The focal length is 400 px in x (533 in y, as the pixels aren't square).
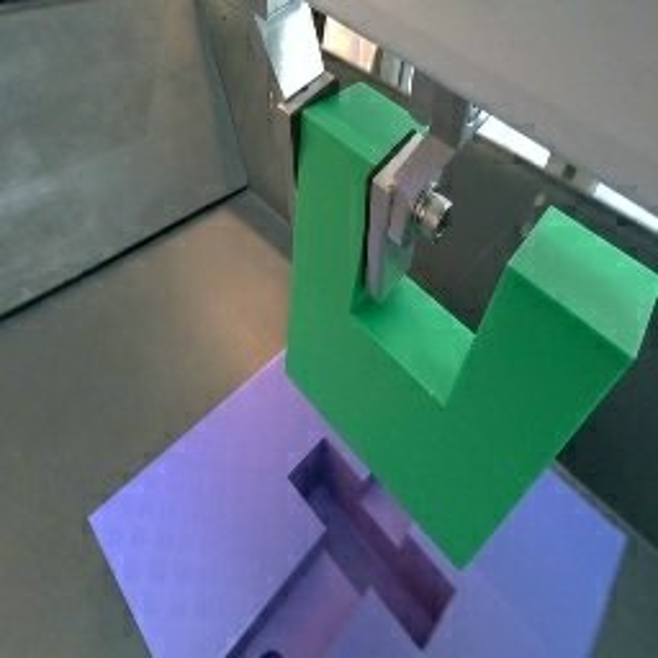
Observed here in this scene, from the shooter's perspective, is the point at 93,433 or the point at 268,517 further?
the point at 93,433

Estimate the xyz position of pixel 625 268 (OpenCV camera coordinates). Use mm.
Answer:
(79, -12, 103)

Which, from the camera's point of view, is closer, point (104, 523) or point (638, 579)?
point (104, 523)

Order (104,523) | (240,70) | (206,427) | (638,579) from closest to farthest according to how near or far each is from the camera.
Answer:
(104,523), (206,427), (638,579), (240,70)

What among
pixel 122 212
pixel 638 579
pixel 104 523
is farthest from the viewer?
pixel 122 212

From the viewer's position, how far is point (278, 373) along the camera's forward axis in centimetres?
29.5

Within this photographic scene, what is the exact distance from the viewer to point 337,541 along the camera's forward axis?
0.273 m

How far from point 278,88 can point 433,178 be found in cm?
5.4

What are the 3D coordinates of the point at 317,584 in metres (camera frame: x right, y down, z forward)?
(-0.003, 0.114, 0.237)

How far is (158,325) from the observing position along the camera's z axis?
385mm

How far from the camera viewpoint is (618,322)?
0.091 metres

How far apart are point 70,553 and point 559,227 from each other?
0.312 meters

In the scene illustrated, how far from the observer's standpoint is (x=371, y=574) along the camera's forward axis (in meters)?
0.263

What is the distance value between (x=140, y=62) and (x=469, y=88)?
49.6 centimetres

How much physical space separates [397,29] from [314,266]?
7.8 centimetres

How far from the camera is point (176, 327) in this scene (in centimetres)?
38.5

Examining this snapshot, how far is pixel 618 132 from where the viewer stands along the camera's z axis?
2.39 inches

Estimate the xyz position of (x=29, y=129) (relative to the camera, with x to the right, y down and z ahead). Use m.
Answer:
(-0.291, -0.149, 0.395)

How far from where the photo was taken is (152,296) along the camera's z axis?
1.327ft

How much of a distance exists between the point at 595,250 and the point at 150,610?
0.739 ft

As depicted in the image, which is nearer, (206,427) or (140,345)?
(206,427)

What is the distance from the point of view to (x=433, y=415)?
0.137 metres

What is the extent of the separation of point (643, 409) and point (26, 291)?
0.527 metres
